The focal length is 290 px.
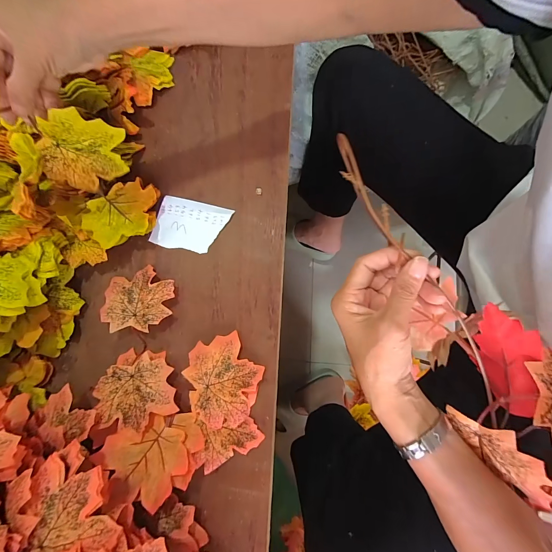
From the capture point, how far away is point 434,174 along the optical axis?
0.430m

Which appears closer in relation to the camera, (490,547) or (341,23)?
(490,547)

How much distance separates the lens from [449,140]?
39.7cm

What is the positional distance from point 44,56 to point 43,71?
1.2cm

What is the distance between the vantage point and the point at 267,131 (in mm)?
393

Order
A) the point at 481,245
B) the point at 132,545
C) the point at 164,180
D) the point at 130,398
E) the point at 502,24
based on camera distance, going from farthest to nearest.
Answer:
the point at 164,180 > the point at 481,245 > the point at 130,398 > the point at 132,545 > the point at 502,24

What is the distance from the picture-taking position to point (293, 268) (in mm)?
805

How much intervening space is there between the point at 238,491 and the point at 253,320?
0.177m

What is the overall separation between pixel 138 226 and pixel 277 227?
170mm

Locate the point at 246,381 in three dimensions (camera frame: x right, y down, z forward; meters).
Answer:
(-0.032, 0.114, 0.317)

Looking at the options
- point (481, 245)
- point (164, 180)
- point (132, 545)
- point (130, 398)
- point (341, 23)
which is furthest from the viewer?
point (164, 180)

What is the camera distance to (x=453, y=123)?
38.4cm

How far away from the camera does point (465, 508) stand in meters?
0.219

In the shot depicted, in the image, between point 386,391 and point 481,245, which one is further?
point 481,245

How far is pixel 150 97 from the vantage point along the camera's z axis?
0.420 metres

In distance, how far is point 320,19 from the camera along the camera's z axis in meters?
0.260

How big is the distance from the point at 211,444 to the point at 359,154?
1.379ft

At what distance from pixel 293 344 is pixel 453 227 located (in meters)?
0.475

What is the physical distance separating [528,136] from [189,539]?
89.0cm

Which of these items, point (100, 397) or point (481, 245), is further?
point (481, 245)

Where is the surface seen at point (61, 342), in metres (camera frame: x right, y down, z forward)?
(-0.264, 0.082, 0.362)

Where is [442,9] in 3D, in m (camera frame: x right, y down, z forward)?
(0.127, -0.204, 0.224)

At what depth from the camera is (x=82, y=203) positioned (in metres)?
0.389
